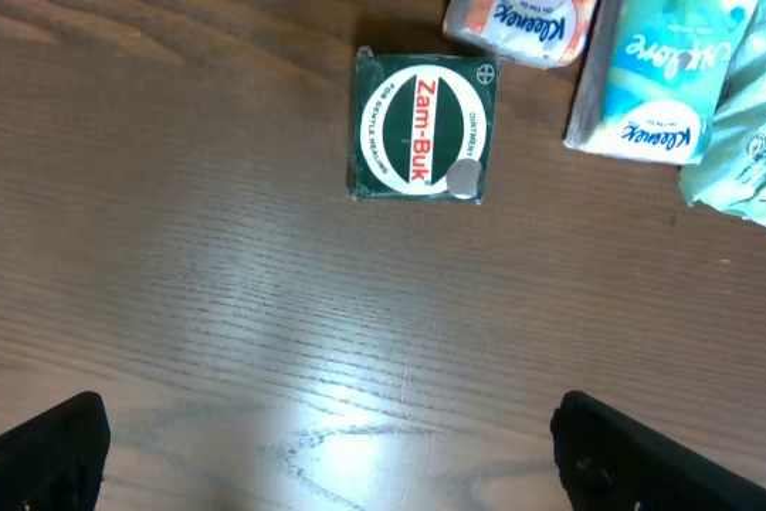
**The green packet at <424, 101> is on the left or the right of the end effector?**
Pretty sure it's right.

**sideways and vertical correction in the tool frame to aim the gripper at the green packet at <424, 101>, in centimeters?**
Shift 4.3 centimeters right and 4.5 centimeters up.

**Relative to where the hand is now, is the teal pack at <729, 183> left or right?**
Right!

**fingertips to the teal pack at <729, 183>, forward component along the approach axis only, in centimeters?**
Around 12.3 centimeters forward.

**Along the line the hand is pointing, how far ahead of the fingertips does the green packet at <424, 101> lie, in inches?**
The green packet at <424, 101>: 5.4 inches.

